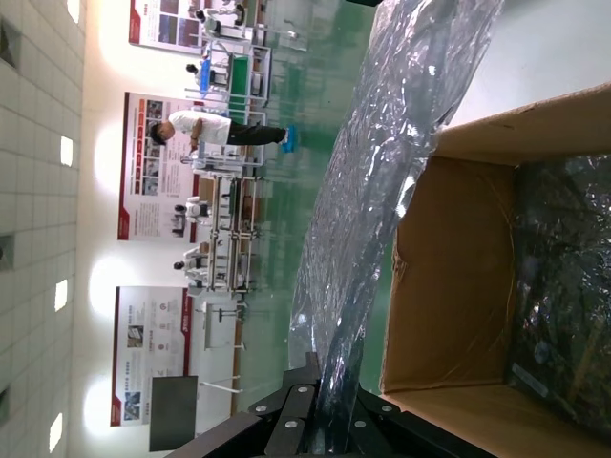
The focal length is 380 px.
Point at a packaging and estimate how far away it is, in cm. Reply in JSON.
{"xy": [560, 352], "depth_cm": 32.0}
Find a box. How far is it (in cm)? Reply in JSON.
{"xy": [451, 317], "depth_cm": 36.7}
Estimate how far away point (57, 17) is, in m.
4.99
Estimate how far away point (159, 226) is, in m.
6.21
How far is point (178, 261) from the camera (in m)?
6.22
